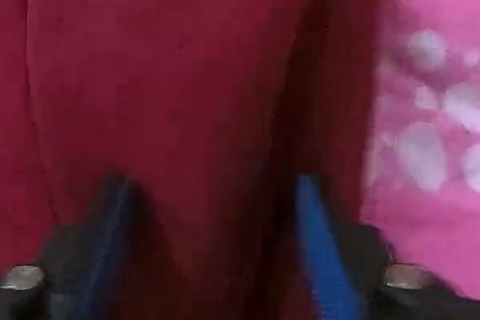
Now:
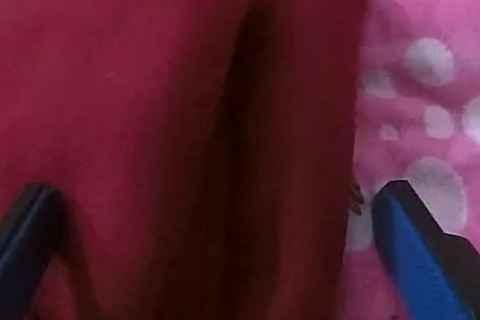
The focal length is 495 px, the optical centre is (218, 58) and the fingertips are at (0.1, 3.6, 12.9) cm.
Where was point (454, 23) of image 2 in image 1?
[449, 24]
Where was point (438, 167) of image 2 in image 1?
[424, 133]
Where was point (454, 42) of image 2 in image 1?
[447, 38]
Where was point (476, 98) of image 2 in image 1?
[458, 84]
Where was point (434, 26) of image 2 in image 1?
[433, 23]
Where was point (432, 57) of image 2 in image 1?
[428, 46]
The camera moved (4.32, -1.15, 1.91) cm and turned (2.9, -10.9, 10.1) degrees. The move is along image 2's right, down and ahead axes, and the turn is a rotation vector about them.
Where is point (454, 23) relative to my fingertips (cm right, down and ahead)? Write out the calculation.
Match in image 1: (449, 24)
Lens distortion: significant, but it mostly cancels in the depth
With the camera's turn undone = (449, 24) rotated by (-2.9, 10.9, -10.1) degrees = (566, -7)
Parallax in x = 566 - 454 = 112 px
Pixels from centre = 566 - 218 = 348 px
Depth = (focal length × move right - pixels from centre × move ahead) / parallax = (495 × 4.32 - 348 × 1.91) / 112 = (2138.4 - 664.68) / 112 = 1473.72 / 112 = 13.2 cm
Right of the camera ≈ 6.8 cm
Down from the camera ≈ -1.0 cm
Offset = (right, down, depth) - fingertips = (6.8, -1.0, 13.2) - (0.1, 3.6, 12.9) = (6.7, -4.6, 0.3) cm
Is that point where the fingertips would close? no
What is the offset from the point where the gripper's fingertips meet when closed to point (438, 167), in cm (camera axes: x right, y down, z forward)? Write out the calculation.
Match in image 1: (424, 133)
Lens distortion: significant, but it mostly cancels in the depth
With the camera's turn undone = (424, 133) rotated by (-2.9, 10.9, -10.1) degrees = (561, 118)
Parallax in x = 561 - 438 = 123 px
Pixels from centre = 561 - 218 = 343 px
Depth = (focal length × move right - pixels from centre × move ahead) / parallax = (495 × 4.32 - 343 × 1.91) / 123 = (2138.4 - 655.13) / 123 = 1483.27 / 123 = 12.1 cm
Right of the camera ≈ 5.8 cm
Down from the camera ≈ 2.9 cm
Offset = (right, down, depth) - fingertips = (5.8, 2.9, 12.1) - (0.1, 3.6, 12.9) = (5.7, -0.7, -0.8) cm
Is that point where the fingertips would close? no
